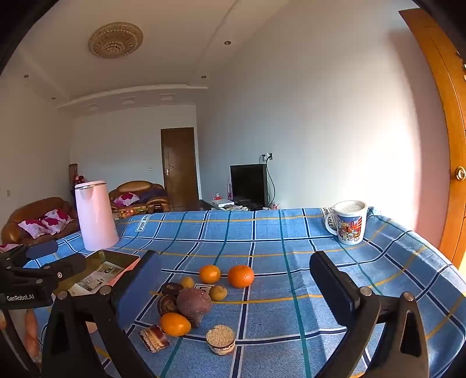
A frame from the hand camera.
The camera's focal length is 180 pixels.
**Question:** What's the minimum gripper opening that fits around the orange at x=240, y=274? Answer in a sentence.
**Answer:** Edge to edge, the orange at x=240, y=274 spans 4.6 cm.

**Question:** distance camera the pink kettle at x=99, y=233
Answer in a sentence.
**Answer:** The pink kettle at x=99, y=233 has a depth from the camera of 43.5 cm.

